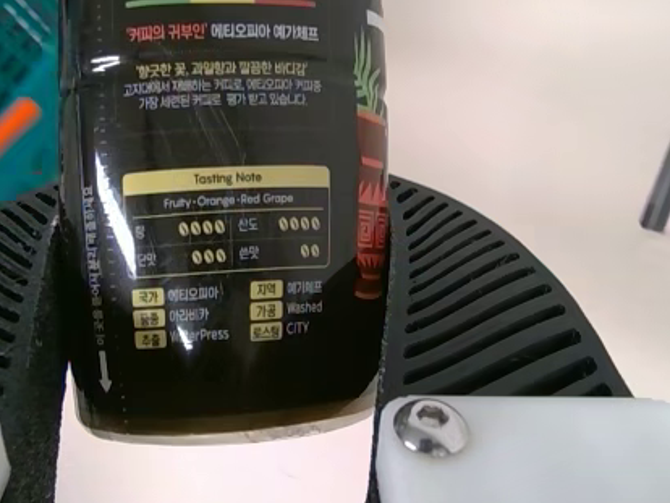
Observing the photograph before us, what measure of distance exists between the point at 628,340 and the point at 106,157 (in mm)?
239

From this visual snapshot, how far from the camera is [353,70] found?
10.1 centimetres

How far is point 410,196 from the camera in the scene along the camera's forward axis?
0.11 metres

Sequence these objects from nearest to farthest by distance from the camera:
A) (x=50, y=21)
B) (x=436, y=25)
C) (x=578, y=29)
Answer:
(x=578, y=29) → (x=436, y=25) → (x=50, y=21)

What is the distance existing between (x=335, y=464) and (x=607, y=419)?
0.23m

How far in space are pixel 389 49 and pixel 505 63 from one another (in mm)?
74

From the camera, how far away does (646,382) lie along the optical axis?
26.1cm

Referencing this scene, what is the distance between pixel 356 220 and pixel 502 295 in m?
0.03

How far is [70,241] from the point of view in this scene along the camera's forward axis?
0.10m

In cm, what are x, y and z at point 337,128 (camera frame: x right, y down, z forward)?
(0.0, -1.9, 9.9)

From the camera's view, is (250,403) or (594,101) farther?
(594,101)

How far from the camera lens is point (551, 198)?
0.31 meters

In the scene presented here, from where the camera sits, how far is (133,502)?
0.31 meters

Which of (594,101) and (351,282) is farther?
(594,101)

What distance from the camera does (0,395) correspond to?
0.07 m

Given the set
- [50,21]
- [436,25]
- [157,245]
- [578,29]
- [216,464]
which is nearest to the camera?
[157,245]

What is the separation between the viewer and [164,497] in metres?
0.31

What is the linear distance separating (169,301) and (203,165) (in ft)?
0.07

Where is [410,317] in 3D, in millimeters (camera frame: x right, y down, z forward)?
(10, 9, 88)

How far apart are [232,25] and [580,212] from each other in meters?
0.24

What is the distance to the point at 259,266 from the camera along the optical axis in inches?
3.74

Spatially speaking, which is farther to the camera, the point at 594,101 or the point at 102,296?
the point at 594,101

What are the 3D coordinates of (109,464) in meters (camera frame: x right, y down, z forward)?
(-0.116, 0.109, 0.324)
